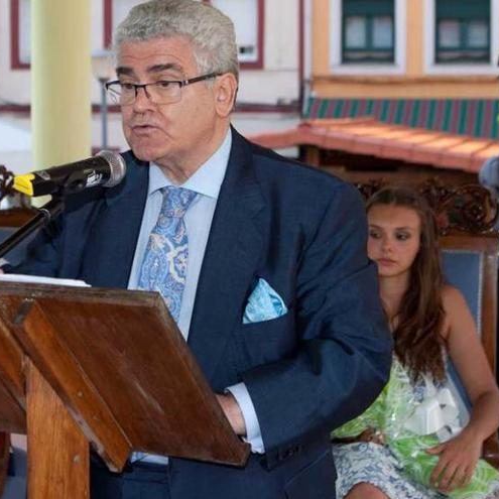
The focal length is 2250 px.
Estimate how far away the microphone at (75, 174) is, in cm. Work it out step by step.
Edges: (11, 182), (125, 166)
Physical size across the line of sight: about 18.8 cm
Size in pixels = sqrt((125 - 11)^2 + (182 - 166)^2) = 115 px
Depth = focal length * physical size / size in pixels = 2250 * 18.8 / 115 = 367.8 cm
